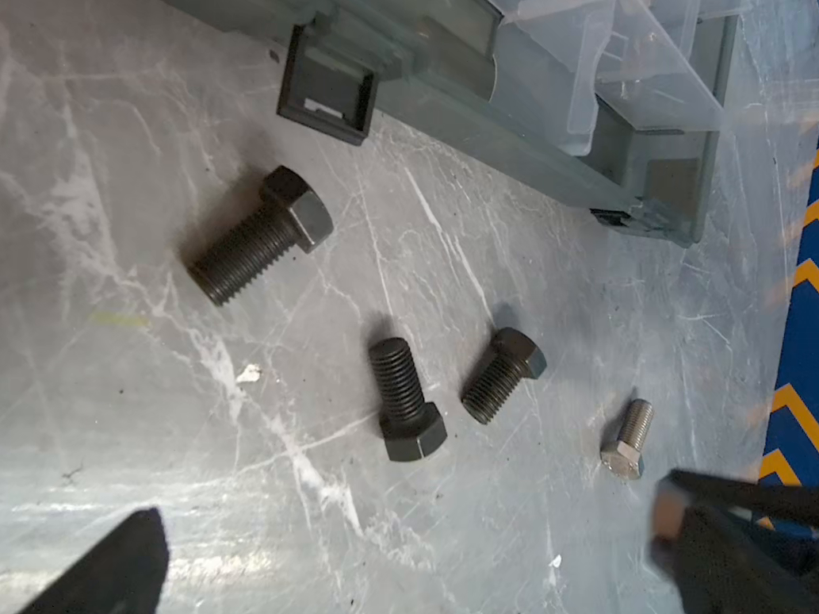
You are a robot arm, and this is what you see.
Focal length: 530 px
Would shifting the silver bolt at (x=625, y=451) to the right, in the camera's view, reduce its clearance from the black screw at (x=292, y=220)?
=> No.
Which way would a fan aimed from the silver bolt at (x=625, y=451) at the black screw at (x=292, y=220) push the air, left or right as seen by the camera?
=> Left.
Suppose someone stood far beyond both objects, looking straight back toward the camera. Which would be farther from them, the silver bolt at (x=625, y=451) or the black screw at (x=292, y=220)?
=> The black screw.
